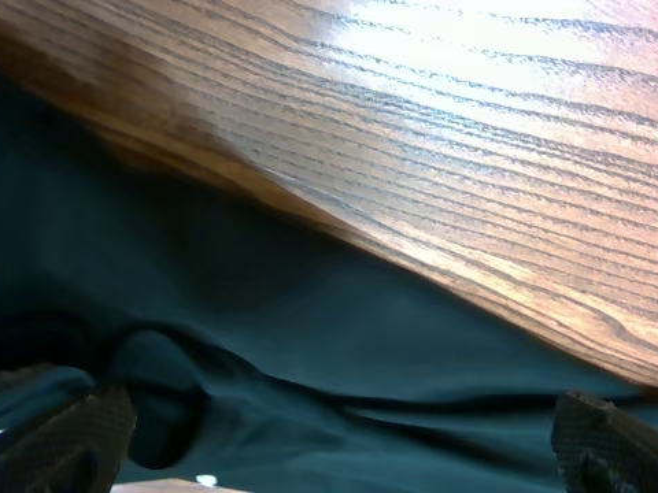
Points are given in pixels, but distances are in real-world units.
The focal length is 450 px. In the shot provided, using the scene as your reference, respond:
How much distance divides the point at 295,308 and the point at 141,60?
4.65 inches

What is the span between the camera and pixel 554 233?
7.79 inches

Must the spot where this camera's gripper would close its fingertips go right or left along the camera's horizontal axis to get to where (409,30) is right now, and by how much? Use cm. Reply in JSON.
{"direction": "right", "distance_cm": 2.6}

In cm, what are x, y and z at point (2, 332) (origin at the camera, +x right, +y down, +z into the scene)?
(-15.0, 3.9, 20.8)

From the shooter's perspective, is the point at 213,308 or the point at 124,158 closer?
the point at 124,158

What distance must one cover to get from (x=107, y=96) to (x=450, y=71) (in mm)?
126

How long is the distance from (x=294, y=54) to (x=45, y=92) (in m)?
0.090

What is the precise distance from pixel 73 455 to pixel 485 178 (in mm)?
166

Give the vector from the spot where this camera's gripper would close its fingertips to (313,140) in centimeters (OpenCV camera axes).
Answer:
(-0.8, -7.5, 7.9)

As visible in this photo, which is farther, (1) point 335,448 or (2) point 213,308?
(1) point 335,448

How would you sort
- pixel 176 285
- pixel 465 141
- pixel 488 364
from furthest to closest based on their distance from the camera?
pixel 488 364 > pixel 176 285 > pixel 465 141

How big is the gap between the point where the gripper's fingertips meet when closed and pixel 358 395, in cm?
14.5

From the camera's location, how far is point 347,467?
0.262 m

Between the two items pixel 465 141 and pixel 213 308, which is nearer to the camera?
pixel 465 141

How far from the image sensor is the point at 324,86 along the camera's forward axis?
0.165m

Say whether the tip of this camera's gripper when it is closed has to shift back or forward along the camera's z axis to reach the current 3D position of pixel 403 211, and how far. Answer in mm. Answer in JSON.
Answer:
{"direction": "forward", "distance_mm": 95}

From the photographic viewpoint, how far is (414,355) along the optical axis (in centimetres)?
22.3

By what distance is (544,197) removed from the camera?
18.9cm

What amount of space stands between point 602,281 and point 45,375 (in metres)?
0.275

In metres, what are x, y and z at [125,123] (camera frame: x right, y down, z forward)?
(-0.076, -0.046, 0.169)

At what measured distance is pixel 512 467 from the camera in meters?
0.263

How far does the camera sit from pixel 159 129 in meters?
0.170

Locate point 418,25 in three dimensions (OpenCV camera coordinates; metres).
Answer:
(0.032, -0.079, 0.157)

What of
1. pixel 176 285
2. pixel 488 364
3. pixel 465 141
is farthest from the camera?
pixel 488 364

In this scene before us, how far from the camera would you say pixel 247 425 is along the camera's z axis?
0.787ft

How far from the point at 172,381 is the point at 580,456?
19.4 cm

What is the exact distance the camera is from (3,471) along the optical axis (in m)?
0.062
